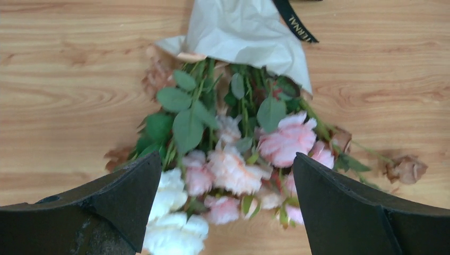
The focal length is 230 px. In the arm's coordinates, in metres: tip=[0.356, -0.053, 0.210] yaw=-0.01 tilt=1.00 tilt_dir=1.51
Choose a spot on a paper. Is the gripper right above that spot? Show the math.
Paper: pixel (238, 34)
Spot straight below the gripper: (219, 155)
Error right in the image ≈ 0.022 m
Error up in the image ≈ 0.153 m
Image right, in the arm's axes = (cos(yaw), sin(yaw)) = (cos(-0.01), sin(-0.01)) = (1.000, -0.010)
Image up, in the arm's axes = (-sin(yaw), cos(yaw)) = (0.010, 1.000)
Move = error right × image right + error up × image up = 0.022 × (1.000, -0.010) + 0.153 × (0.010, 1.000) = (0.024, 0.153) m
Target = tip + move = (0.356, -0.053) + (0.024, 0.153) = (0.380, 0.100) m
Distance to move = √(0.024² + 0.153²) = 0.155 m
Lined up (within 0.02 m)? 0.155 ≥ 0.02, so no
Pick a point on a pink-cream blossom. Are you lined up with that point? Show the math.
Pink-cream blossom: pixel (291, 140)
Spot straight below the gripper: (219, 155)
Error right in the image ≈ 0.080 m
Error up in the image ≈ 0.018 m
Image right, in the arm's axes = (cos(yaw), sin(yaw)) = (cos(-0.01), sin(-0.01)) = (1.000, -0.010)
Image up, in the arm's axes = (-sin(yaw), cos(yaw)) = (0.010, 1.000)
Move = error right × image right + error up × image up = 0.080 × (1.000, -0.010) + 0.018 × (0.010, 1.000) = (0.080, 0.017) m
Target = tip + move = (0.356, -0.053) + (0.080, 0.017) = (0.436, -0.036) m
Distance to move = √(0.080² + 0.017²) = 0.082 m
Lined up (within 0.02 m)? 0.082 ≥ 0.02, so no
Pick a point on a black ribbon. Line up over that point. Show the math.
Black ribbon: pixel (299, 30)
Spot straight below the gripper: (219, 155)
Error right in the image ≈ 0.130 m
Error up in the image ≈ 0.202 m
Image right, in the arm's axes = (cos(yaw), sin(yaw)) = (cos(-0.01), sin(-0.01)) = (1.000, -0.010)
Image up, in the arm's axes = (-sin(yaw), cos(yaw)) = (0.010, 1.000)
Move = error right × image right + error up × image up = 0.130 × (1.000, -0.010) + 0.202 × (0.010, 1.000) = (0.132, 0.201) m
Target = tip + move = (0.356, -0.053) + (0.132, 0.201) = (0.488, 0.148) m
Distance to move = √(0.132² + 0.201²) = 0.240 m
Lined up to begin with (within 0.02 m)? 0.240 ≥ 0.02, so no
